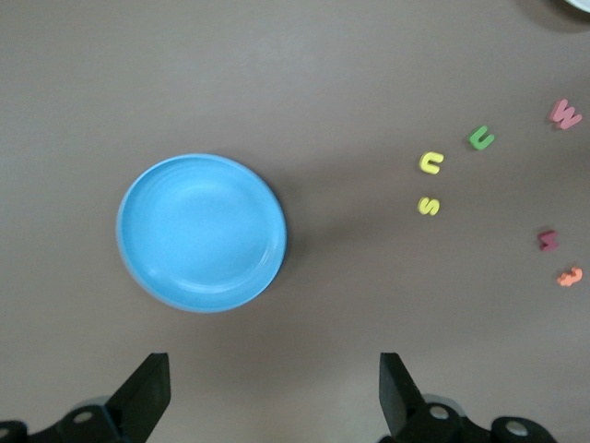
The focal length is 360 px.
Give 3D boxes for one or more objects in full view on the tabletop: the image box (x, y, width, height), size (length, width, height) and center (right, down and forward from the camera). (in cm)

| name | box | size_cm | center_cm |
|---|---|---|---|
| blue plate | [117, 154, 170, 158] | [19.3, 19.1, 2.3] | [-11.0, 1.6, 43.8] |

